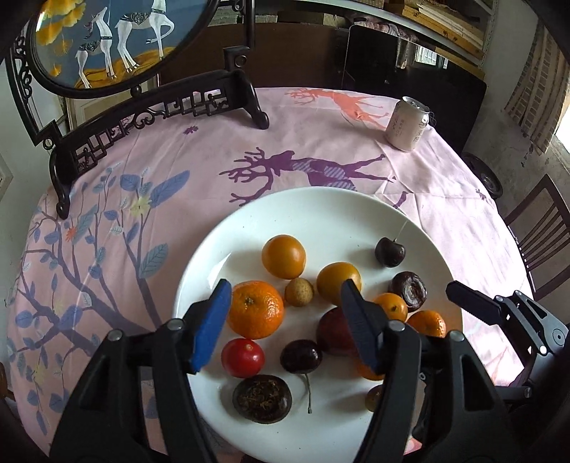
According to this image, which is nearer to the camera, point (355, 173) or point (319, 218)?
point (319, 218)

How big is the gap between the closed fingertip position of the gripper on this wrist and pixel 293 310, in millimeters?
58

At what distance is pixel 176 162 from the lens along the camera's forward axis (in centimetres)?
27.2

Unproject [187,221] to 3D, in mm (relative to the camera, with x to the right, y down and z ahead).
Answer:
(-104, -5, 219)

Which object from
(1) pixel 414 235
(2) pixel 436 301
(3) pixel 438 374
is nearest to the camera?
(3) pixel 438 374

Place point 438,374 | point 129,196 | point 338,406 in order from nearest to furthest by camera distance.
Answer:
point 438,374, point 338,406, point 129,196

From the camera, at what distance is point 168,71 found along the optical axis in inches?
28.38

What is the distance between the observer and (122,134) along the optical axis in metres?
0.263

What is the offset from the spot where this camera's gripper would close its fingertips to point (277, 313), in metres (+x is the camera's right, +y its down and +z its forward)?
(-0.005, 0.028, 0.017)

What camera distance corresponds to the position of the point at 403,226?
205 mm

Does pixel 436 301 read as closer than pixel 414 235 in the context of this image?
Yes

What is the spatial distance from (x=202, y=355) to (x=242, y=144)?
0.291 meters

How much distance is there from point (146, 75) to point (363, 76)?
2587mm

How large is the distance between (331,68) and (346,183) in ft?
2.865

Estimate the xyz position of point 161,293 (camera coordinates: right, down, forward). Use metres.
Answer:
(-0.116, 0.063, 0.175)

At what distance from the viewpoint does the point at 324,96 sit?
43.3 cm

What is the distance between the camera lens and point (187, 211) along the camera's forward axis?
225mm

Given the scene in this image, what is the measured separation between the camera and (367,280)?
19.4 centimetres

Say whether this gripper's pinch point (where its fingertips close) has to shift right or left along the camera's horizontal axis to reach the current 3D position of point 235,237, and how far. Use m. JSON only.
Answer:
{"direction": "left", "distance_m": 0.043}

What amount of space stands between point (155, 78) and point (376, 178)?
1020mm

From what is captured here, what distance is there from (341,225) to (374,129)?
0.261 meters

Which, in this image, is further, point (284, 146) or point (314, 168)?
point (284, 146)

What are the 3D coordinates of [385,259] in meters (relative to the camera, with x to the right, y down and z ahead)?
(0.095, 0.032, 0.191)

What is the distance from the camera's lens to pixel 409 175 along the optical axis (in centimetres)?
29.2

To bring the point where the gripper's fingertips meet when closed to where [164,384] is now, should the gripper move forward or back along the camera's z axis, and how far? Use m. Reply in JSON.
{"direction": "back", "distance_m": 0.087}

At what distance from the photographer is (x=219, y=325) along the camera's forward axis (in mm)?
94

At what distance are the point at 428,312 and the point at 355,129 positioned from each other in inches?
12.80
